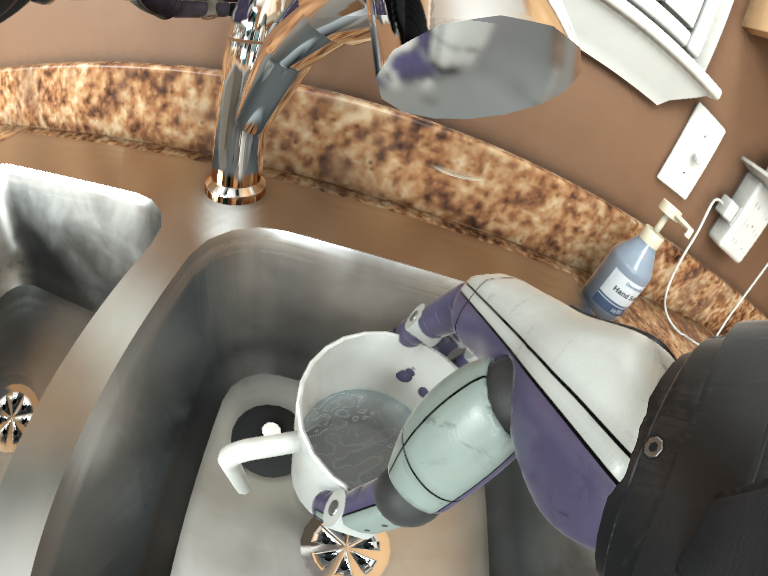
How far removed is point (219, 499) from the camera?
0.830ft

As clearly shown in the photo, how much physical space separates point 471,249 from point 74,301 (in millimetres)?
494

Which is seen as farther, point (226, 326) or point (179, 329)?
point (226, 326)

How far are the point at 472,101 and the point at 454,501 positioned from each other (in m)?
0.103

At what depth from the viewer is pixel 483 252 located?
35.3cm

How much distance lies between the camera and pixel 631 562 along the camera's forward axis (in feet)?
0.099

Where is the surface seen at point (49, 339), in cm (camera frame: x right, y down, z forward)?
(-40.9, 6.3, 28.1)

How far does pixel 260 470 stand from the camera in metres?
0.286

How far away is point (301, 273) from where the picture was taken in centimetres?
29.7

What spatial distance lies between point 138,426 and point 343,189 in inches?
11.85

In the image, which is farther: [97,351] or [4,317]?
[4,317]

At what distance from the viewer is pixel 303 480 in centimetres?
15.6

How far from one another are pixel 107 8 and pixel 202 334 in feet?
1.361

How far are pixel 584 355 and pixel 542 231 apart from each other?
1.205 feet

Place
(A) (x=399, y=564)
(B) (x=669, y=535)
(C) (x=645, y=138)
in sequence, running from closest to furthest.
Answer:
(B) (x=669, y=535) → (A) (x=399, y=564) → (C) (x=645, y=138)

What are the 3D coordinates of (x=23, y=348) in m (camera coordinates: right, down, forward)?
(-0.440, 0.074, 0.254)

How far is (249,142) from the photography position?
0.253 meters

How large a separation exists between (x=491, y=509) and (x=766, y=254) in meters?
0.695

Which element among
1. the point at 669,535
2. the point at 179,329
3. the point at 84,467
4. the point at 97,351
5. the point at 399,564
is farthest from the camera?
the point at 399,564

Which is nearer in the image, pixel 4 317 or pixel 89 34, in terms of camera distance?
pixel 89 34

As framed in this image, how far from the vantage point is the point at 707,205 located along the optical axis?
343mm

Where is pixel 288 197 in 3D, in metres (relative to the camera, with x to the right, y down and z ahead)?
(-0.091, -0.087, 0.316)

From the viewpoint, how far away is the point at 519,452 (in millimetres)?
65
